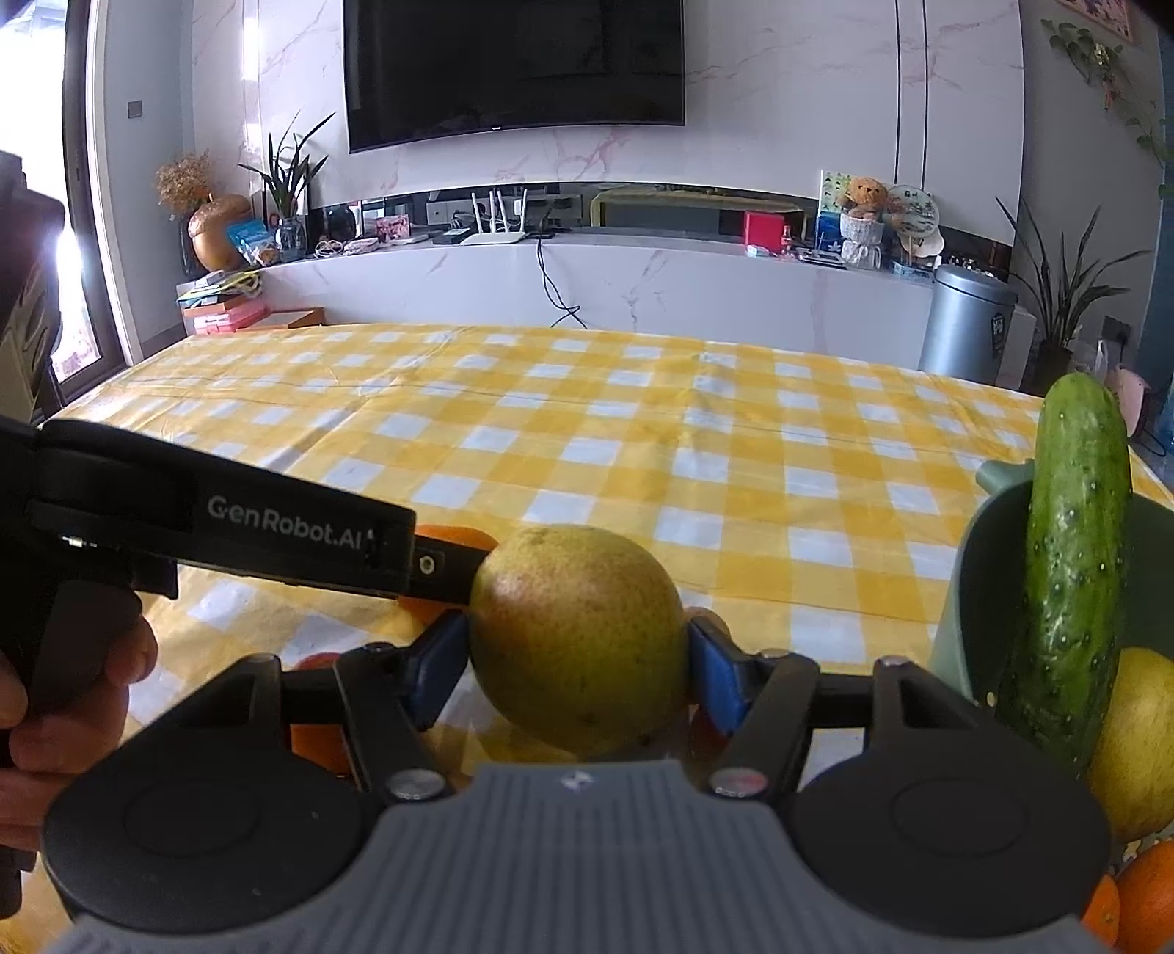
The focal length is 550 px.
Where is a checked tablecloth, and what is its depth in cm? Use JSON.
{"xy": [587, 439], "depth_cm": 32.5}
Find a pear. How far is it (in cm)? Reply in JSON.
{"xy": [579, 638], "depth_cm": 11.5}
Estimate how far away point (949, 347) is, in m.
1.206
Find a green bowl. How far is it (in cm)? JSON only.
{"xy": [976, 587], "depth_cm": 11.4}
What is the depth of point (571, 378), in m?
0.403
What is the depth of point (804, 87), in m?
1.276
